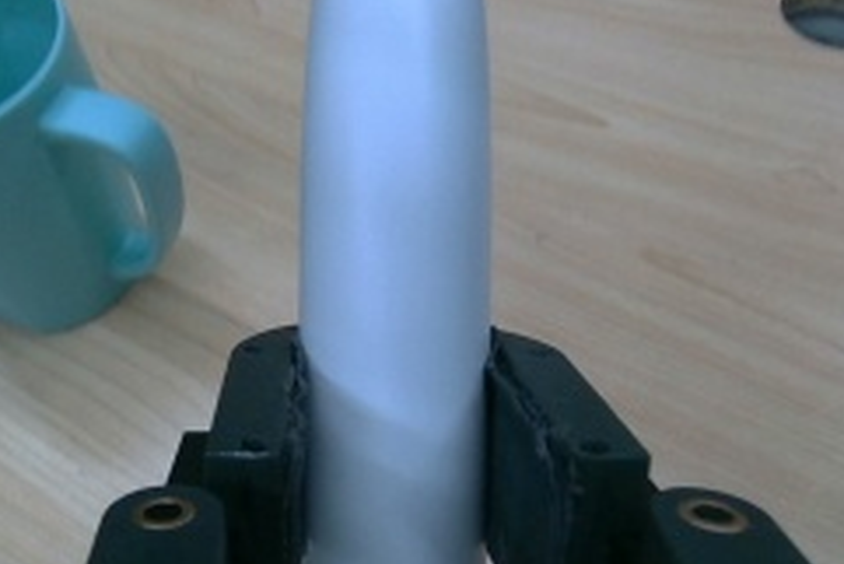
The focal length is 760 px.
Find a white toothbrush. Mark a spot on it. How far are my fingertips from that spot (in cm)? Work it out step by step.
Where the fingertips would meet: at (384, 387), depth ≈ 11.2 cm
White toothbrush: at (390, 274), depth ≈ 9.0 cm
Forward = object depth − fingertip depth = 9.0 − 11.2 = -2.2 cm
Right of the fingertips ≈ -0.1 cm
Down from the fingertips ≈ -1.4 cm
Straight-line distance = √(forward² + right² + down²) = √((-2.2)² + (-0.1)² + (-1.4)²) = 2.6 cm
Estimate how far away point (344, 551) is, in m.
0.092
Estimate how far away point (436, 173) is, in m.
0.089
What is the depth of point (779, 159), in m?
0.285
